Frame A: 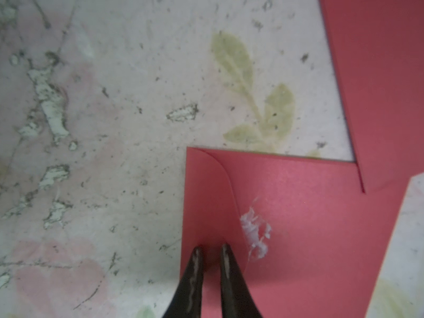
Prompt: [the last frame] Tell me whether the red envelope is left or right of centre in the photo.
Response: Right

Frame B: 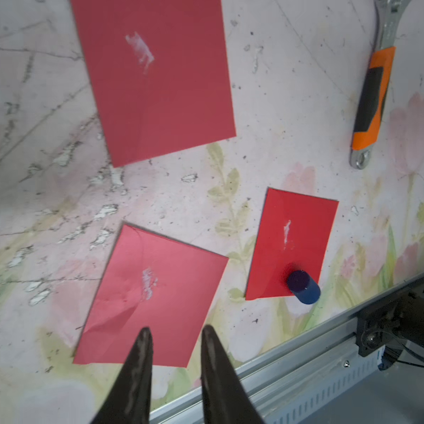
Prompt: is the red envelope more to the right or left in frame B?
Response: Right

